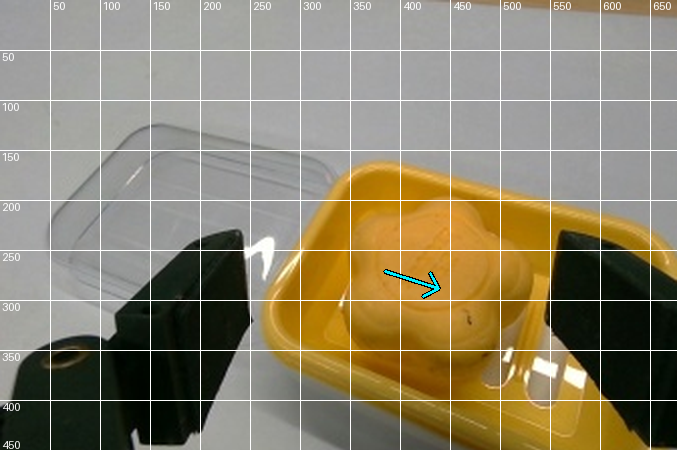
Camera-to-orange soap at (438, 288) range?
5.4 inches.

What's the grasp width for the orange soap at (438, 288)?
My estimate is 2.4 inches.

